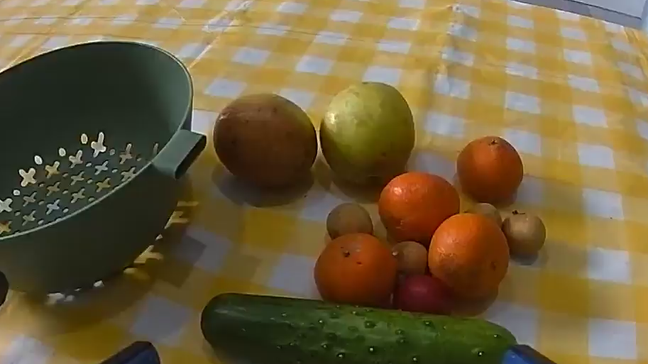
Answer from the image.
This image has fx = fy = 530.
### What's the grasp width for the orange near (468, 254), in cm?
4.5 cm

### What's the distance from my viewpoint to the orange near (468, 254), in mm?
270 mm

